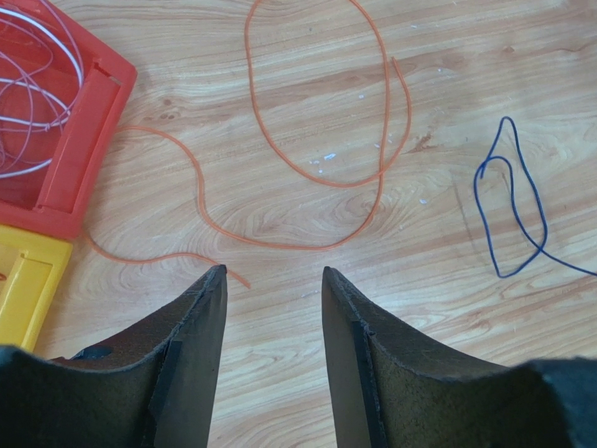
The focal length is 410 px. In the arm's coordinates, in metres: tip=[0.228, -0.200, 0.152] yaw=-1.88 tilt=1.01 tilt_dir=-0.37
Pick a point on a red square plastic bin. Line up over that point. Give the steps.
Red square plastic bin: at (59, 188)
Going straight down, the gripper lands at: (254, 279)
Offset right in the picture ~ -0.122 m
Offset up in the picture ~ 0.052 m
Picture right, in the arm's axes = (cos(yaw), sin(yaw)) = (cos(-1.88), sin(-1.88)) = (-0.304, -0.953)
Picture up, in the arm's axes = (-sin(yaw), cos(yaw)) = (0.953, -0.304)
Move = offset right * picture right + offset up * picture up = -0.122 * (-0.304, -0.953) + 0.052 * (0.953, -0.304) = (0.087, 0.100) m
Target = tip + move = (0.228, -0.200) + (0.087, 0.100) = (0.315, -0.100) m
Length of the move = sqrt(0.087**2 + 0.100**2) = 0.133 m
Lined up to begin with (within 0.02 m)? 0.133 >= 0.02, so no
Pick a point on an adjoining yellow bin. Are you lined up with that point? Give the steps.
Adjoining yellow bin: at (28, 256)
Going straight down, the gripper lands at: (254, 279)
Offset right in the picture ~ -0.134 m
Offset up in the picture ~ 0.011 m
Picture right, in the arm's axes = (cos(yaw), sin(yaw)) = (cos(-1.88), sin(-1.88)) = (-0.304, -0.953)
Picture up, in the arm's axes = (-sin(yaw), cos(yaw)) = (0.953, -0.304)
Move = offset right * picture right + offset up * picture up = -0.134 * (-0.304, -0.953) + 0.011 * (0.953, -0.304) = (0.051, 0.124) m
Target = tip + move = (0.228, -0.200) + (0.051, 0.124) = (0.279, -0.076) m
Length of the move = sqrt(0.051**2 + 0.124**2) = 0.134 m
Lined up (within 0.02 m)? 0.134 >= 0.02, so no
